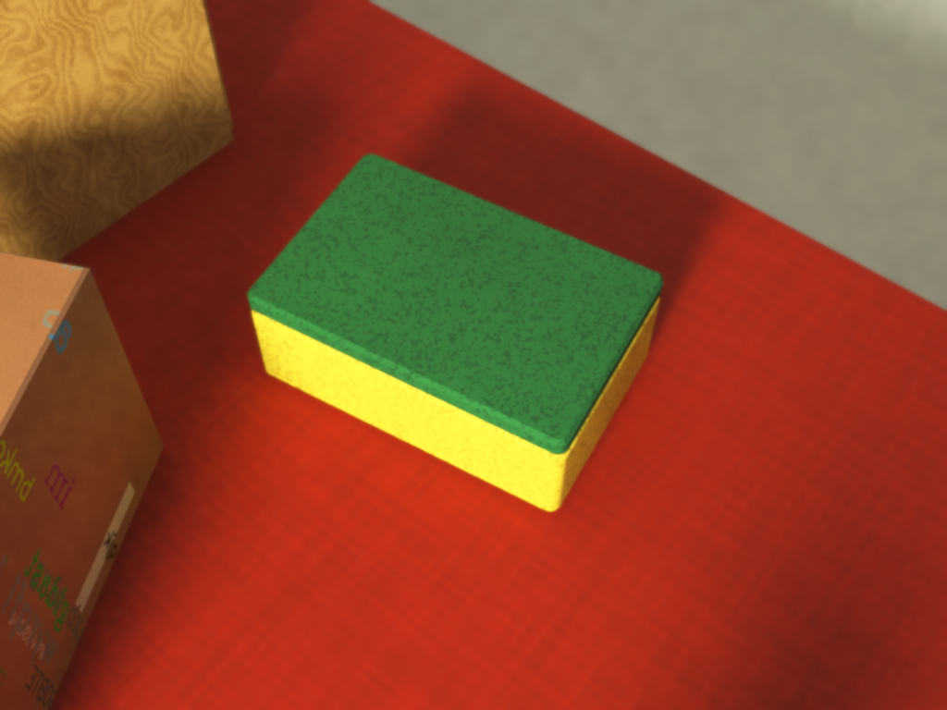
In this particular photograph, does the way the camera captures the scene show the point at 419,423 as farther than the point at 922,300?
No

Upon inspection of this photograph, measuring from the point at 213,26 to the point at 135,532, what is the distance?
0.188 meters

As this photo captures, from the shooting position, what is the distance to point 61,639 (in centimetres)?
25.8

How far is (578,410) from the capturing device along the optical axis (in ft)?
0.866

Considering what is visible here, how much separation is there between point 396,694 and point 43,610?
0.257 feet

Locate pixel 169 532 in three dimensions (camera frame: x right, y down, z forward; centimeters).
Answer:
(-7.4, 4.3, 28.4)

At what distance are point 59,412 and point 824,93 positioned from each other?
24.68 inches

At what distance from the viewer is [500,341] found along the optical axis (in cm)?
27.5

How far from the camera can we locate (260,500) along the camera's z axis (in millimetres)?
289

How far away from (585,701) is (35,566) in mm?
122

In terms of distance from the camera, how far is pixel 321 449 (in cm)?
29.8

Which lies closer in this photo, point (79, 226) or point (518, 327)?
point (518, 327)

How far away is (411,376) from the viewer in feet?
0.886

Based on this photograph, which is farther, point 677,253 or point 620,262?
point 677,253

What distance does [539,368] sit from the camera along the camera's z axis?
0.271 m

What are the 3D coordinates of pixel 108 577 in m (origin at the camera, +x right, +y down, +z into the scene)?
(-0.087, 0.053, 0.277)

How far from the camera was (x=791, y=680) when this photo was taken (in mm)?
264
